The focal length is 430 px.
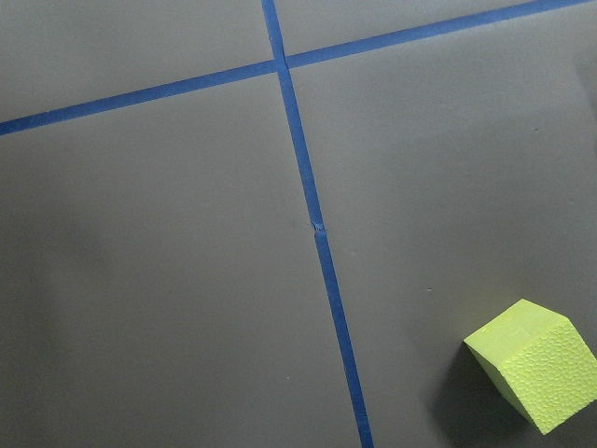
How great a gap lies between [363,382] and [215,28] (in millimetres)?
307

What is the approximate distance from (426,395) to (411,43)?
0.28 m

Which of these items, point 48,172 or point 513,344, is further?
point 48,172

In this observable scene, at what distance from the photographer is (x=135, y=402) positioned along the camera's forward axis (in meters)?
0.35

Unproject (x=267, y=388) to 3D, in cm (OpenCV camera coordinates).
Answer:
(-2.6, 13.2, 35.4)

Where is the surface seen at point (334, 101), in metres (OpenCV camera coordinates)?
(0.028, -0.100, 0.346)

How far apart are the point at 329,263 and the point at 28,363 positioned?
10.09 inches

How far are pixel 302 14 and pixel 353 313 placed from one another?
0.793 feet

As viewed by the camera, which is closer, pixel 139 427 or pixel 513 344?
pixel 513 344

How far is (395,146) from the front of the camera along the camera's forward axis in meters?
0.35

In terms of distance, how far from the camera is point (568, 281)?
13.99 inches

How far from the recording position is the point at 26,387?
349 millimetres

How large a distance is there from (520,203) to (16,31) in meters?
0.42

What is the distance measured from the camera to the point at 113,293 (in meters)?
0.35

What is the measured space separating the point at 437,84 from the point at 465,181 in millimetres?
81

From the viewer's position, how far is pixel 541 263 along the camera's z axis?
0.35 meters

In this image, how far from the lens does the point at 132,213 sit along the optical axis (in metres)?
0.35

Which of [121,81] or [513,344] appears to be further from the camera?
[121,81]

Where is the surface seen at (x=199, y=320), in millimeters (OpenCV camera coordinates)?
(-80, 76, 350)

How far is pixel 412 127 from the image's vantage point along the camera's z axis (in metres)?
0.35

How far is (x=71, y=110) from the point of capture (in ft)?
1.12
